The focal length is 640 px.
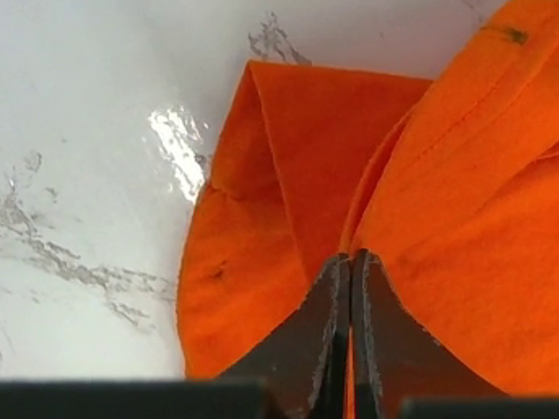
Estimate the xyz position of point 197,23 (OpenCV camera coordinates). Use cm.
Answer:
(-2.5, -5.9, 20.3)

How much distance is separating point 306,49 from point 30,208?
10.6 centimetres

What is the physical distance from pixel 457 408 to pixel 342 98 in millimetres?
179

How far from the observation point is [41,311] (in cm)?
23.7

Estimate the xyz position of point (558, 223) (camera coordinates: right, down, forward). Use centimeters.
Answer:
(10.5, 0.5, 23.0)

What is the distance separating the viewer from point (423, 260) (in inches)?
9.14

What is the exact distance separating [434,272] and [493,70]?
0.263 ft

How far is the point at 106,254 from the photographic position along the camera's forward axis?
230 millimetres

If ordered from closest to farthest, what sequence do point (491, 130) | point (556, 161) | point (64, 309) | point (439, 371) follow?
point (439, 371)
point (491, 130)
point (556, 161)
point (64, 309)

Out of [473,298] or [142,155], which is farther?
[473,298]

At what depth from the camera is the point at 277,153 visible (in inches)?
7.99

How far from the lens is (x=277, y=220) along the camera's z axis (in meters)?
0.217

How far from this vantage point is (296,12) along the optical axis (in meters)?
0.202

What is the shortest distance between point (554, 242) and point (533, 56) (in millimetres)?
79

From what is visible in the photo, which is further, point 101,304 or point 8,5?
point 101,304

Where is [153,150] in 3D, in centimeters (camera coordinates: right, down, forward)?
(-4.1, -2.0, 21.7)

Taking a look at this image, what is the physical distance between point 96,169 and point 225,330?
0.070 meters

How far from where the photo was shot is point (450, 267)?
0.770 feet

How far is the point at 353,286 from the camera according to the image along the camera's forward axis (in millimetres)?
121

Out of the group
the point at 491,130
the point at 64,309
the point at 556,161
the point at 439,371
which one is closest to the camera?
the point at 439,371

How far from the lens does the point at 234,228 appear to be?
0.717ft

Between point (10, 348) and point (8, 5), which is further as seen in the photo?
point (10, 348)

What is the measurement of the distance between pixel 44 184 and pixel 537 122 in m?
0.162
